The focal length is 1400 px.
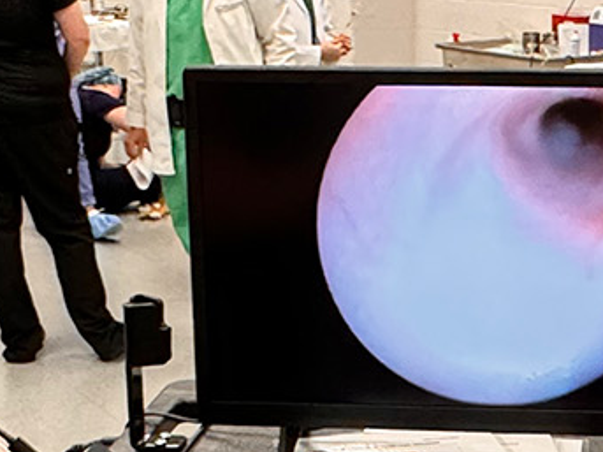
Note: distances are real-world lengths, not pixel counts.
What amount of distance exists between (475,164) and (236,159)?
259 mm

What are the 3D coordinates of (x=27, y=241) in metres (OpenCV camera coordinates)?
(-1.23, 0.08, 6.44)

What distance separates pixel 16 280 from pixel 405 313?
3050 mm

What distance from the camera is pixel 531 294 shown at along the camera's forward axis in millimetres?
1561

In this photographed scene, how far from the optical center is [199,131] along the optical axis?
151 centimetres

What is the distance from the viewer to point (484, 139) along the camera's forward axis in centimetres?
152

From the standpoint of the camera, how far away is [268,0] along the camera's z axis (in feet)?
17.1

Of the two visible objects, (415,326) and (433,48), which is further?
(433,48)

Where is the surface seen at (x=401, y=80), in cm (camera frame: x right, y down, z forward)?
(11, -15, 151)

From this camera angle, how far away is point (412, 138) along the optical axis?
152 cm

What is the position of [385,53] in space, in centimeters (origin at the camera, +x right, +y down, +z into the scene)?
(49, -96, 799)

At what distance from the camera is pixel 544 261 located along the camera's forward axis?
1.55 meters

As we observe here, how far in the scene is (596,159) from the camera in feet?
4.92

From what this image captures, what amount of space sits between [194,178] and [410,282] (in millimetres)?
267

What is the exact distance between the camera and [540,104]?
150 cm

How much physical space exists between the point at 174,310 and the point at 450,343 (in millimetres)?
3506

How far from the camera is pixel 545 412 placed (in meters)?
1.58

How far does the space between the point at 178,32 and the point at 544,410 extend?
382 cm

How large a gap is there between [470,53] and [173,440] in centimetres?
500
